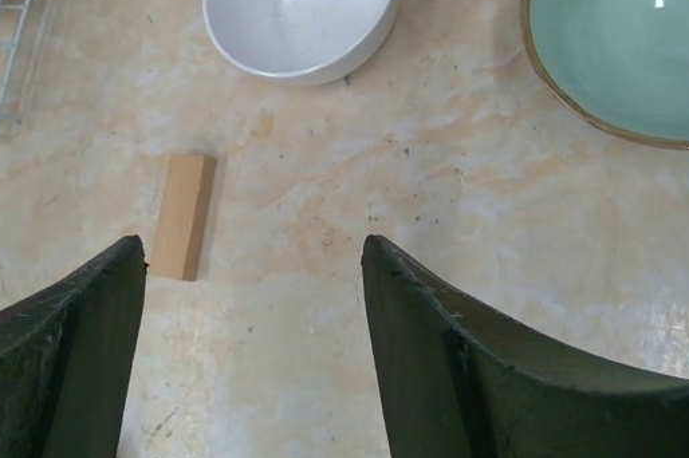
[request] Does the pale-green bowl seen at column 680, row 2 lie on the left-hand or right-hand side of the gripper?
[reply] In this image, the pale-green bowl seen at column 680, row 2 sits on the gripper's right.
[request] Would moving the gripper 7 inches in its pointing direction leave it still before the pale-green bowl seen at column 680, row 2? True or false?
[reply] False
